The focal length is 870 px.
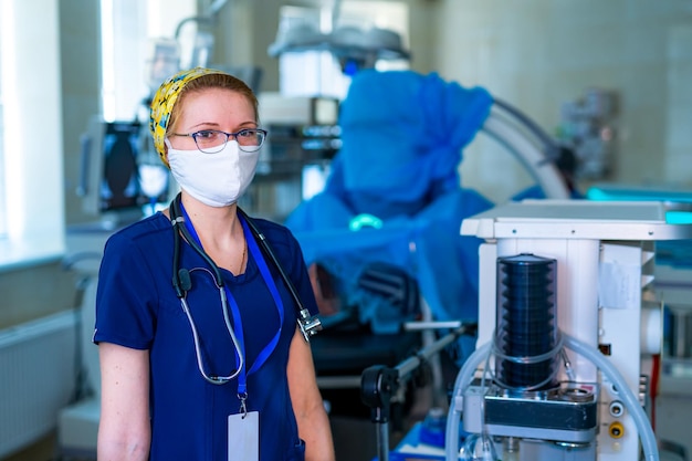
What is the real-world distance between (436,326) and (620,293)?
0.65 m

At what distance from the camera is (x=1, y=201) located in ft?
11.8

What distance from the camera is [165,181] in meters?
3.28

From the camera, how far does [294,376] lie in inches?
54.1

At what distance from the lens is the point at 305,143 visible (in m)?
4.19

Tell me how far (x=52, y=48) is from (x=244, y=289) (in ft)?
8.55

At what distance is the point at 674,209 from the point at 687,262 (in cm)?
25

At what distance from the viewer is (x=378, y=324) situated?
2.43m

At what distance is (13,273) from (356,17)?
3813 millimetres

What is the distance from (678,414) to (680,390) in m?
0.06

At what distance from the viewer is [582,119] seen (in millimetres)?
5184

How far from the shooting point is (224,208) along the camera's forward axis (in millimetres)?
1283

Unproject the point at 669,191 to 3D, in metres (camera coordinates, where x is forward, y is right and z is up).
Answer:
(2.30, 0.86, 0.10)

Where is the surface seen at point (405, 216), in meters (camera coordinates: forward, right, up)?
(2.65, 0.18, 0.04)

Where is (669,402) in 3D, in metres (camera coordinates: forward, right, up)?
(2.01, 0.75, -0.40)

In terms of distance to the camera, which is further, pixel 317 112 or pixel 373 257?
pixel 317 112

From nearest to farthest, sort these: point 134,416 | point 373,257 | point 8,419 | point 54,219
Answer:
point 134,416, point 373,257, point 8,419, point 54,219

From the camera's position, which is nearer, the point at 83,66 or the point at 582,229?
the point at 582,229

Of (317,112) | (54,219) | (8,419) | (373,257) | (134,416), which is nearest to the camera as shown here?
(134,416)

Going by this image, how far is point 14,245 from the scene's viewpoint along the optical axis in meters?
3.57

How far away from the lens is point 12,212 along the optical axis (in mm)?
3625

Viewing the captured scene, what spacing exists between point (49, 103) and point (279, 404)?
2585 millimetres

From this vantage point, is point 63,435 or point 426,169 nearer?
point 426,169
